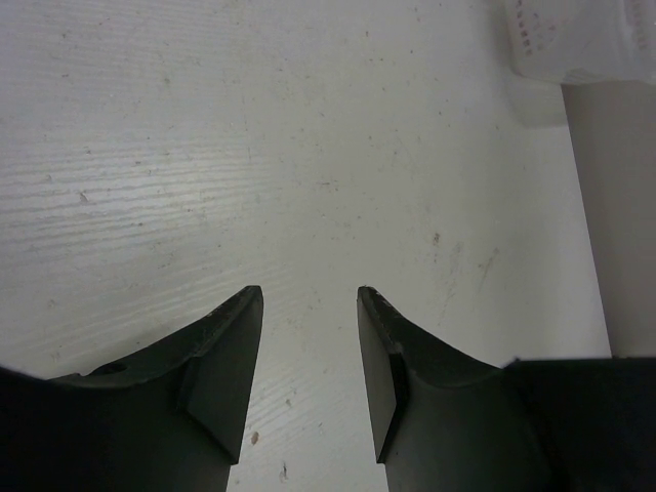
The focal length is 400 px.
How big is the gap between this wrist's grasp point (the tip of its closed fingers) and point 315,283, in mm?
82

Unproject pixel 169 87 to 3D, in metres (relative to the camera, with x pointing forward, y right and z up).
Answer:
(0.186, -0.071, 0.077)

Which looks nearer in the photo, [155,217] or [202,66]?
[155,217]

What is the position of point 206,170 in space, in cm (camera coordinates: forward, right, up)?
(19.4, -5.5, 4.0)

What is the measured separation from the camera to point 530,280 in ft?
1.39

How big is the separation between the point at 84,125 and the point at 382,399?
155 mm

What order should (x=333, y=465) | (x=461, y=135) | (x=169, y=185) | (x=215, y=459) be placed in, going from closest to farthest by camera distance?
1. (x=215, y=459)
2. (x=169, y=185)
3. (x=333, y=465)
4. (x=461, y=135)

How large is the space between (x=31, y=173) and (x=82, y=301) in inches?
2.04

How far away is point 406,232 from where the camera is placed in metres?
0.29

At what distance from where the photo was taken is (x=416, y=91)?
12.48 inches

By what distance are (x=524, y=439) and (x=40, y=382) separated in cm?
4.9

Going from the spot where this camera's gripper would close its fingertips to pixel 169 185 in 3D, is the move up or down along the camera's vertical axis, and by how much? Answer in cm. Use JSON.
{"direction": "up", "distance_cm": 4.7}

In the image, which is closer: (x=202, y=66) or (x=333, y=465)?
(x=202, y=66)

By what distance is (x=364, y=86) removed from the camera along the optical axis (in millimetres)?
277

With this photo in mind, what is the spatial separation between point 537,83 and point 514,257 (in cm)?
24.4

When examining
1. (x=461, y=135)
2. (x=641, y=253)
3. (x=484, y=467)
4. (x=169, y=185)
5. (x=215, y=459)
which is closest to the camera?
(x=484, y=467)

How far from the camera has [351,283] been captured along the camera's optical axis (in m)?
0.25

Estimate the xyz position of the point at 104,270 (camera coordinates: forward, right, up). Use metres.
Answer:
(0.161, -0.088, -0.007)

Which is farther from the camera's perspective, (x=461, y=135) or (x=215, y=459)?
(x=461, y=135)

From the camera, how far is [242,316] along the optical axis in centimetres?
12.3

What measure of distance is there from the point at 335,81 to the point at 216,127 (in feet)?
0.32

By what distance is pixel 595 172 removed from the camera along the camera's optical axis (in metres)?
0.58

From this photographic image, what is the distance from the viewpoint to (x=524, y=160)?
0.44m

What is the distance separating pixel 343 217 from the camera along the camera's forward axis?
9.92 inches

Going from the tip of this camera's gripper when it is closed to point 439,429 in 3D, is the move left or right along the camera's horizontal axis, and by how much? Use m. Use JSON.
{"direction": "right", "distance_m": 0.022}

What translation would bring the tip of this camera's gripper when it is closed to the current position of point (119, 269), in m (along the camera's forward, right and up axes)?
(0.016, -0.079, 0.009)

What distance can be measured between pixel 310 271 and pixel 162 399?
0.17 meters
